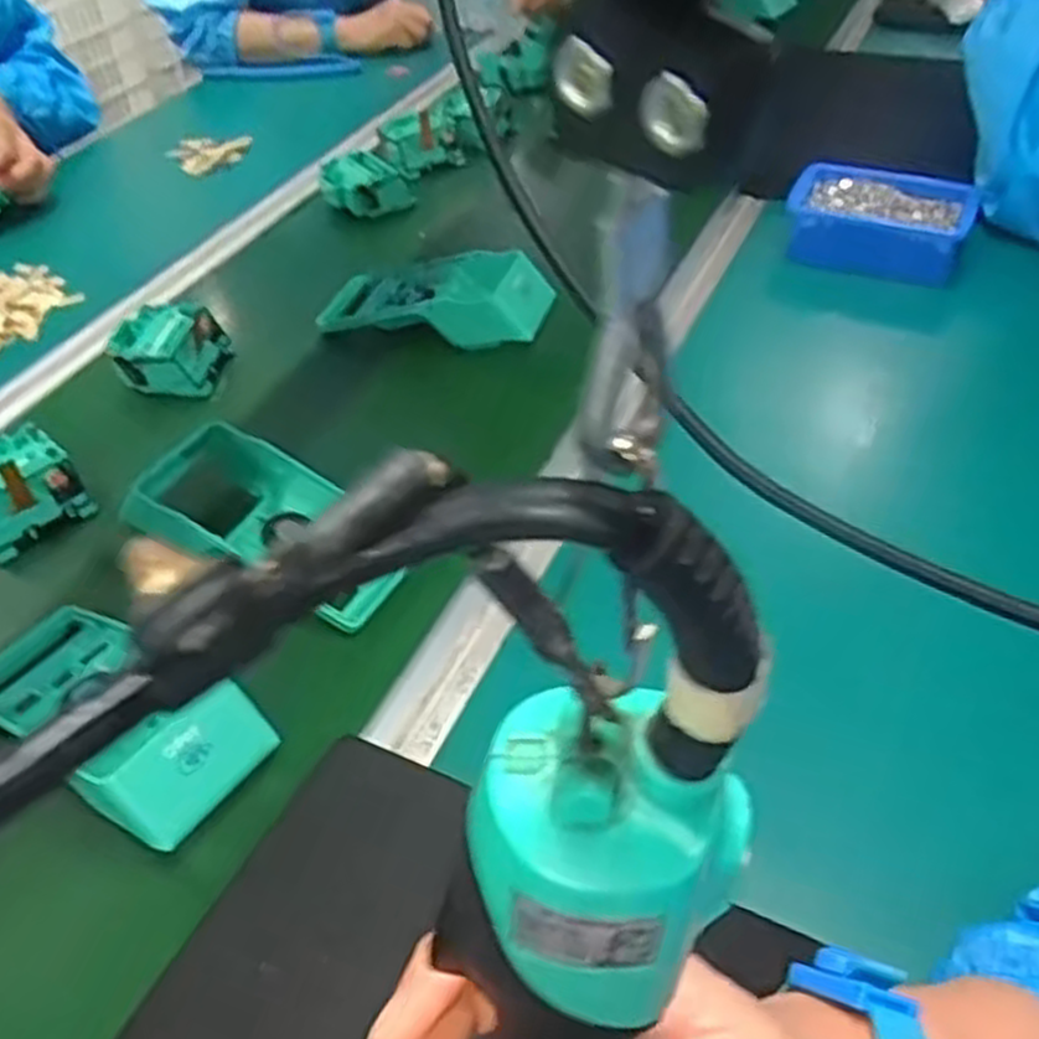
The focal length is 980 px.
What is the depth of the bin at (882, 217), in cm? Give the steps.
Opposite edges: (786, 204), (968, 235)
Actual size ~ 16.1 cm
Size in the image = sqrt((968 - 786)**2 + (235 - 204)**2) = 185 px
Distance = focal length * actual size / size in the image = 980 * 16.1 / 185 = 85.3 cm
